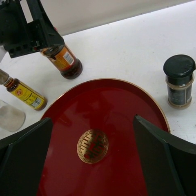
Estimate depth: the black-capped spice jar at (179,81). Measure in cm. I'd say 22.8 centimeters.
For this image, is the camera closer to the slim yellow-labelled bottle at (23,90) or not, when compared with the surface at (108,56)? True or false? True.
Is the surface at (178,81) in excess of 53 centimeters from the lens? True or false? False.
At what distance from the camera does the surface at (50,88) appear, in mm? Somewhere near 475 millimeters.
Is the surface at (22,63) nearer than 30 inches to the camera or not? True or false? True.
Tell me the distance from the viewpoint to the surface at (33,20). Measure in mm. Around 281 millimeters.
